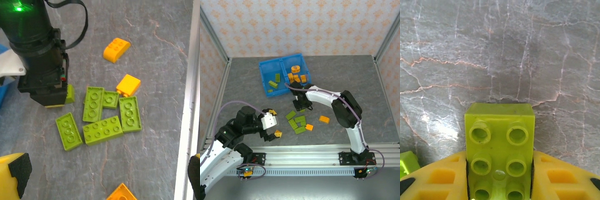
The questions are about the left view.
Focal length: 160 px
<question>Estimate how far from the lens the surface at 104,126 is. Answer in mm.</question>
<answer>~277 mm.</answer>
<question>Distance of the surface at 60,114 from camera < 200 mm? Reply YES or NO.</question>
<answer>NO.</answer>
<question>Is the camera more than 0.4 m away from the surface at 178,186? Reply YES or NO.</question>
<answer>NO.</answer>
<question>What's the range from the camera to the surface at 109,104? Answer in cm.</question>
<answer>~30.7 cm.</answer>
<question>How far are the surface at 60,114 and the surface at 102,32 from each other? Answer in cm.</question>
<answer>~23.7 cm.</answer>
